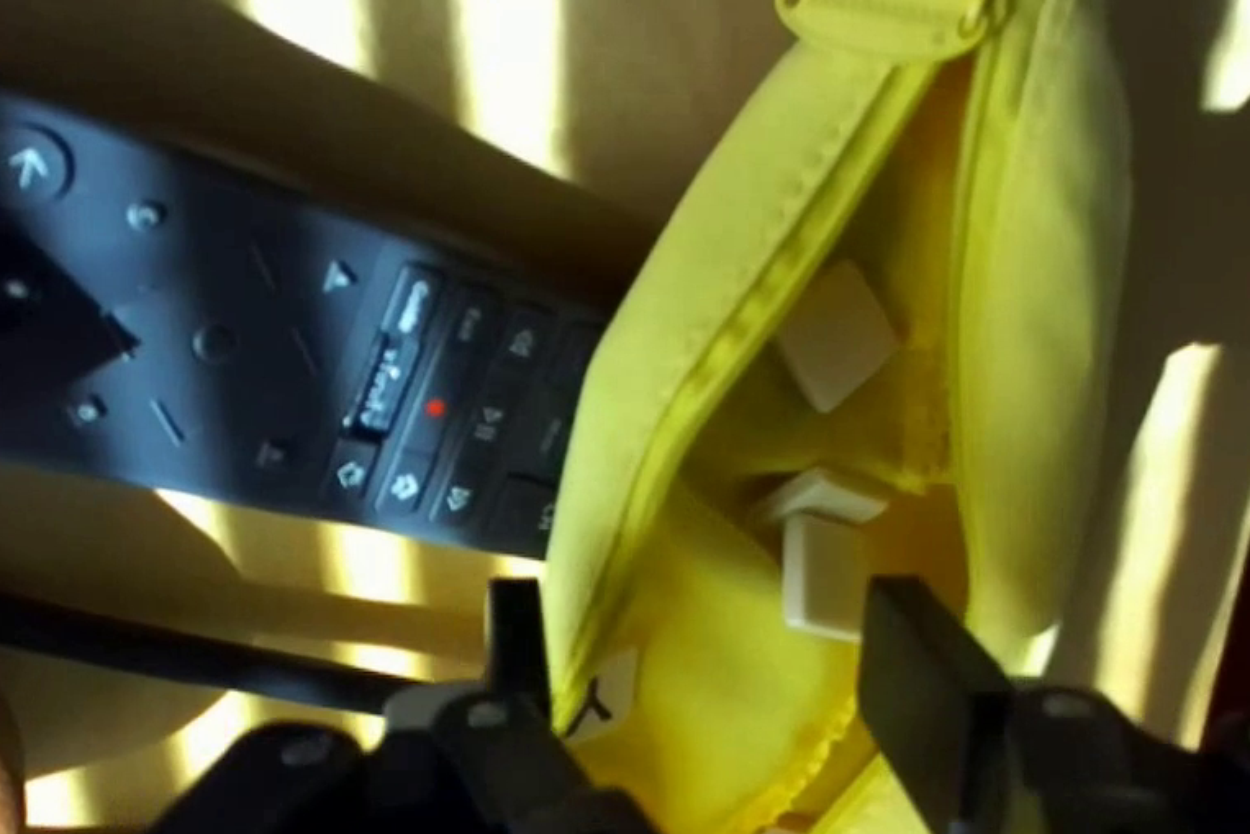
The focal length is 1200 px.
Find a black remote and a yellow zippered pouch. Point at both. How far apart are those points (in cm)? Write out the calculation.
Black remote: pixel (184, 333), depth ≈ 15.2 cm
Yellow zippered pouch: pixel (913, 172), depth ≈ 15.8 cm
Difference across the image ≈ 9.7 cm
Depth difference = 15.8 - 15.2 = 0.6 cm
Distance = √(difference across the image² + depth difference²) = √(9.7² + 0.6²) = 9.7 cm
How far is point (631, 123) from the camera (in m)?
0.185
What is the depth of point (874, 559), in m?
0.184
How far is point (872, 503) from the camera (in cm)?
18.1
